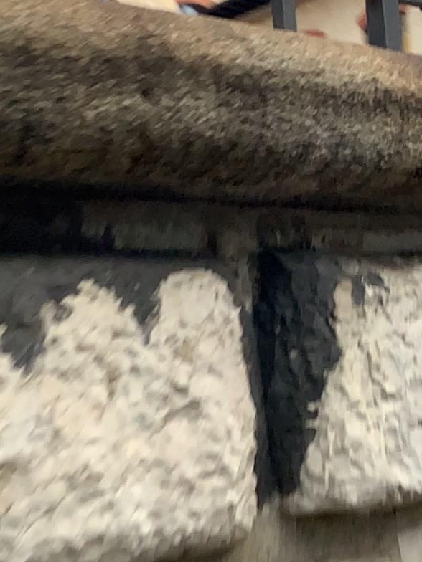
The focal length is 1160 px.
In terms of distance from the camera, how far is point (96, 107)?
3.66 ft

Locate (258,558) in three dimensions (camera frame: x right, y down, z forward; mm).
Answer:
(56, 322, 1399)

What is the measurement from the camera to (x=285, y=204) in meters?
1.43

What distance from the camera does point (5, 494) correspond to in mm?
1125

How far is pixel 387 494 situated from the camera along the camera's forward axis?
4.70ft

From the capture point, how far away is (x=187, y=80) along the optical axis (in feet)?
3.87

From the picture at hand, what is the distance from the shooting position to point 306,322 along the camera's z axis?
143cm

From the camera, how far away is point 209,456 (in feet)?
4.21

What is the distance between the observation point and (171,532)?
125cm

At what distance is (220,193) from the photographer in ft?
4.37
